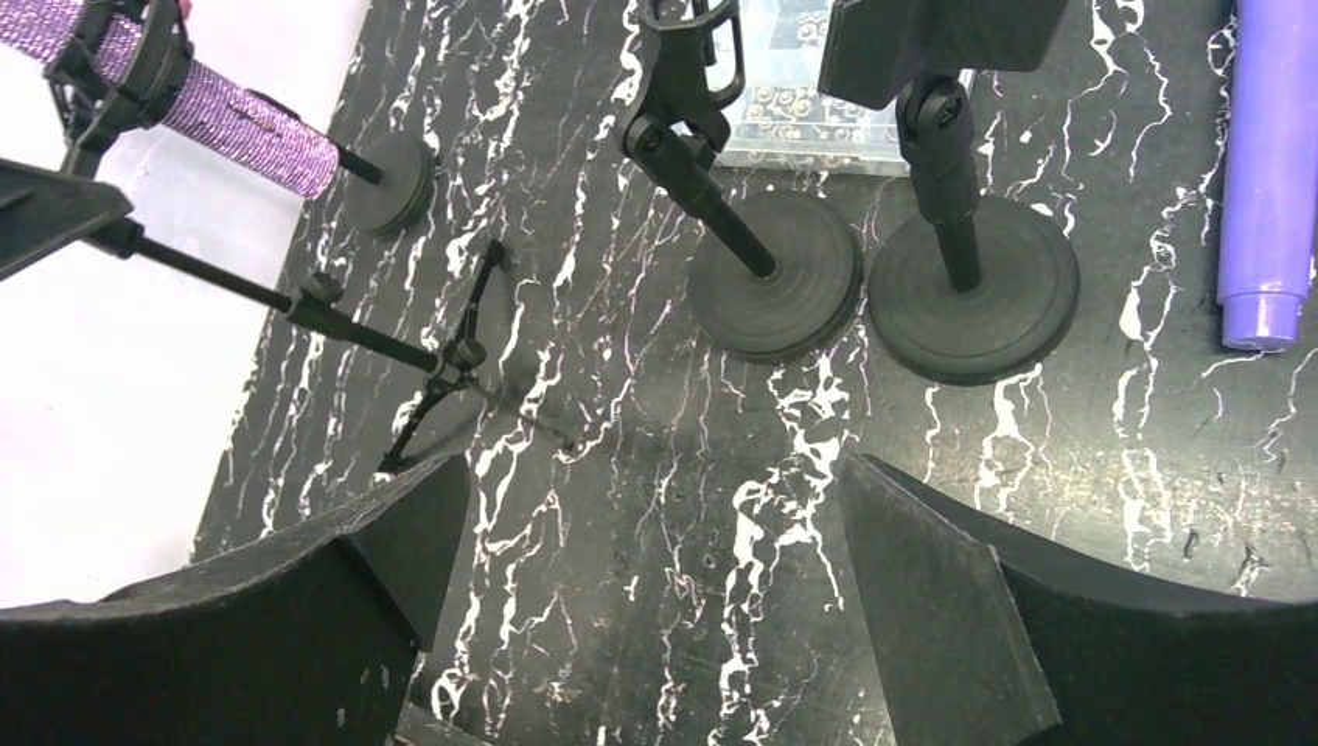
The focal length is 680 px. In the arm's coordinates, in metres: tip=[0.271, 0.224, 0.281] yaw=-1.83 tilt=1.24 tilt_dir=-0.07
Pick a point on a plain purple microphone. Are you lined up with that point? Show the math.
Plain purple microphone: at (1270, 210)
Spot straight below the gripper: (884, 545)
Gap right in the picture ≈ 0.193 m
Gap up in the picture ≈ 0.136 m
Picture right, in the arm's axes = (cos(yaw), sin(yaw)) = (cos(-1.83), sin(-1.83)) = (-0.256, -0.967)
Picture up, in the arm's axes = (-sin(yaw), cos(yaw)) = (0.967, -0.256)
Move = gap right × picture right + gap up × picture up = 0.193 × (-0.256, -0.967) + 0.136 × (0.967, -0.256) = (0.082, -0.221) m
New position = tip + move = (0.271, 0.224) + (0.082, -0.221) = (0.353, 0.003) m
Distance to move = √(0.082² + (-0.221)²) = 0.236 m
Lined up (within 0.02 m)? 0.236 ≥ 0.02, so no
